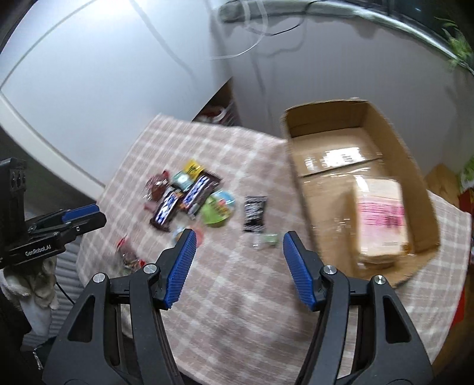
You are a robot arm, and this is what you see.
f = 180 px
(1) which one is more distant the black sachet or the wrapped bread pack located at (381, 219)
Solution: The black sachet.
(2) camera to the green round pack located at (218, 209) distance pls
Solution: 25.0 cm.
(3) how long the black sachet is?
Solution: 5.0 cm.
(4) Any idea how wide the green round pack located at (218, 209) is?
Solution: 5.5 cm.
